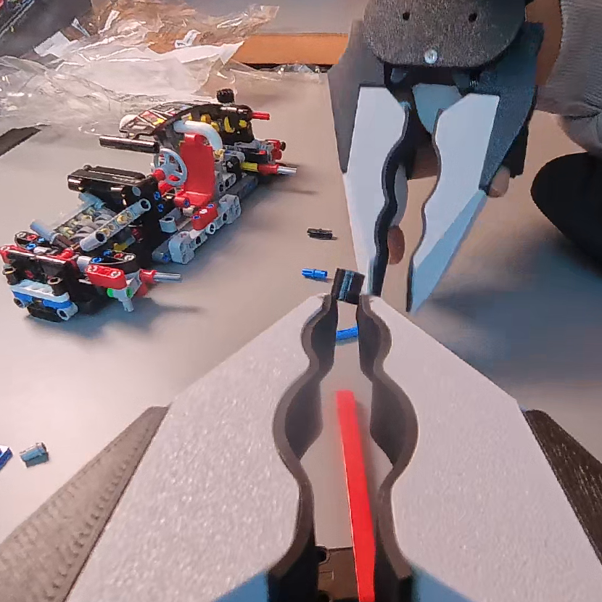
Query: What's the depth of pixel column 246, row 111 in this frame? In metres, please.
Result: Around 0.45 m.
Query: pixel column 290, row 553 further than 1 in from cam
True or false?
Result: true
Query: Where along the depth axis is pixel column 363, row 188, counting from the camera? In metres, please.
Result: It's roughly 0.28 m from the lens.
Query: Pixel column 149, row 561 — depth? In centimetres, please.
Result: About 7 cm from the camera.
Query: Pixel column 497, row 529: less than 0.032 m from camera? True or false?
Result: false
